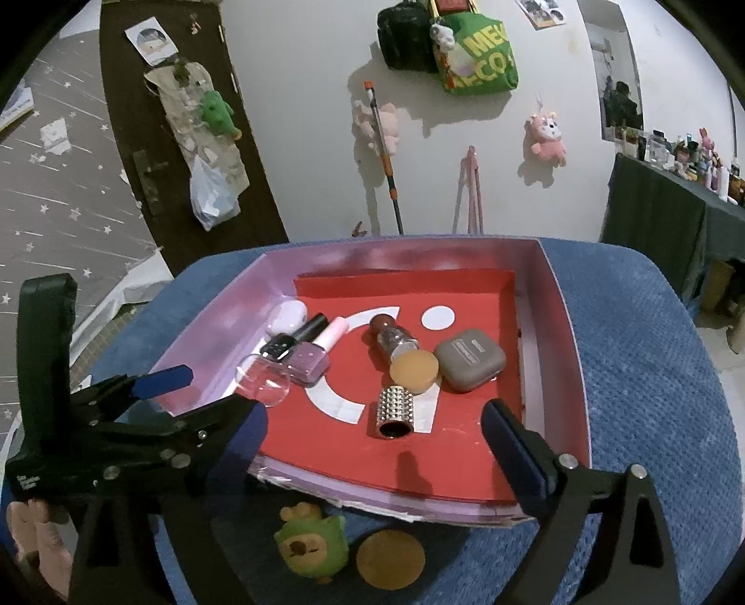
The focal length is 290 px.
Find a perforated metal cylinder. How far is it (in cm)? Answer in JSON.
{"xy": [394, 423], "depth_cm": 19.4}
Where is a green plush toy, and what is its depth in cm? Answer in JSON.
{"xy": [215, 112], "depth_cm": 79.4}
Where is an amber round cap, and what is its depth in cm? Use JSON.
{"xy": [415, 370], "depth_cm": 21.3}
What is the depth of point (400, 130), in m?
1.079
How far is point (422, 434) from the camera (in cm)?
18.7
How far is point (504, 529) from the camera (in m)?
0.123
